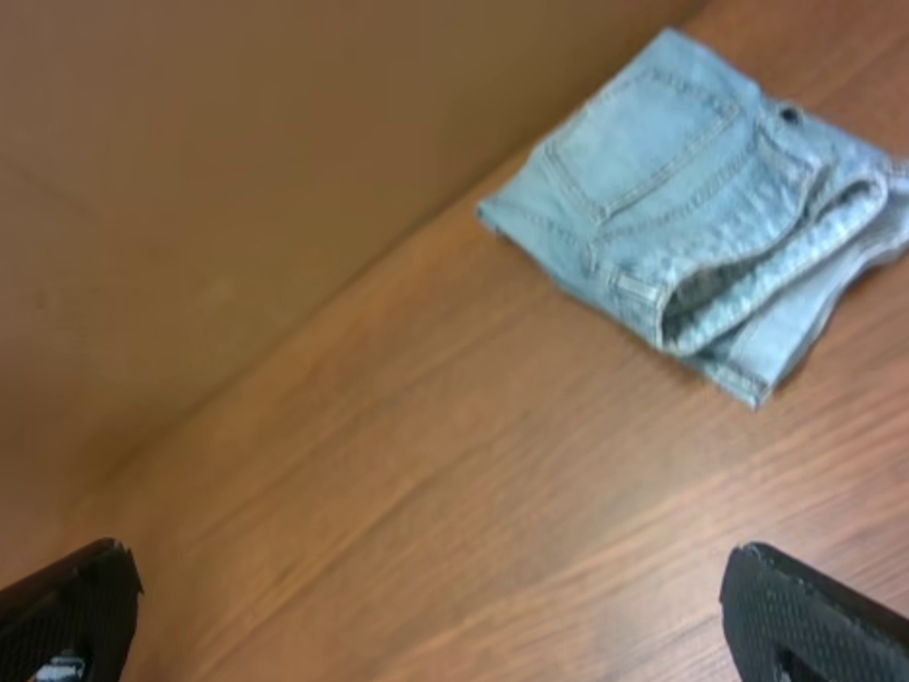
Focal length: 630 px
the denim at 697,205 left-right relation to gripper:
Right.
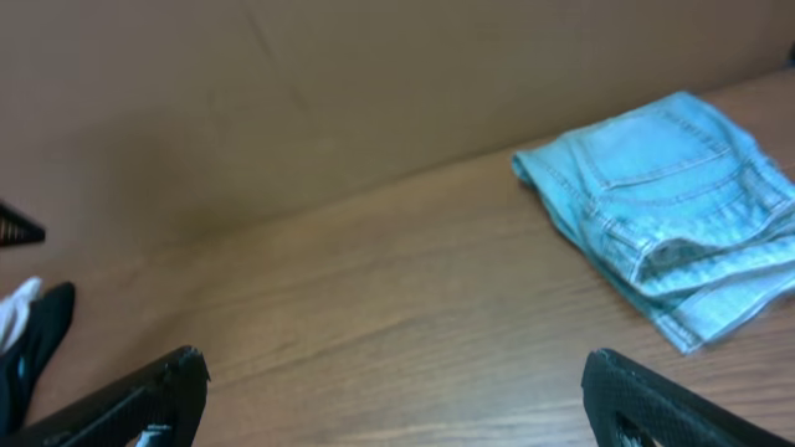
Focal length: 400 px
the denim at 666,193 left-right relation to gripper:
Right.
